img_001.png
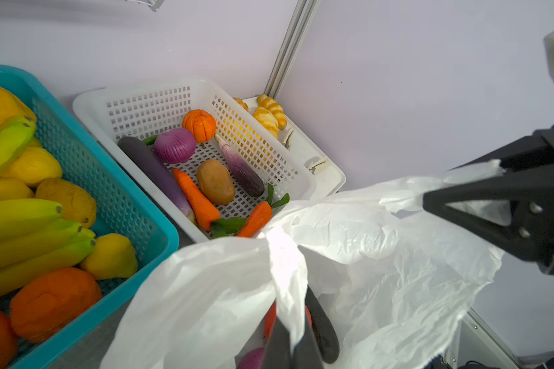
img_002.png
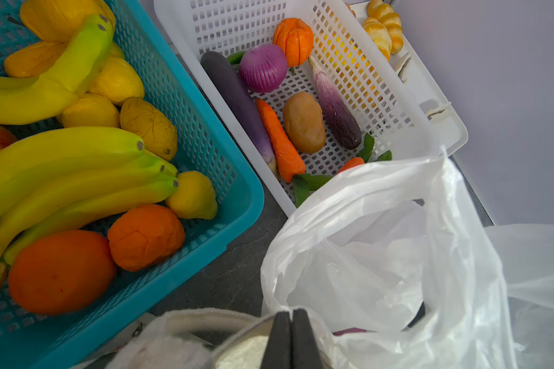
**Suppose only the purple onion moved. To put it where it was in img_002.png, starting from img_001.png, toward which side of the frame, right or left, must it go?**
right

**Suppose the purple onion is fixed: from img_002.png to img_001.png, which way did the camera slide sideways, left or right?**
right

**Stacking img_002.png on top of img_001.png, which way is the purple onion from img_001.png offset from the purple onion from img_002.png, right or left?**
left

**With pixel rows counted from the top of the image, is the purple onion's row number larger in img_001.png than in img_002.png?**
yes

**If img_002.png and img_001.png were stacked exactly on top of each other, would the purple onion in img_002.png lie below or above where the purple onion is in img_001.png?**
above

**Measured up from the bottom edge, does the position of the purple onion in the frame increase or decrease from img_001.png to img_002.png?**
increase

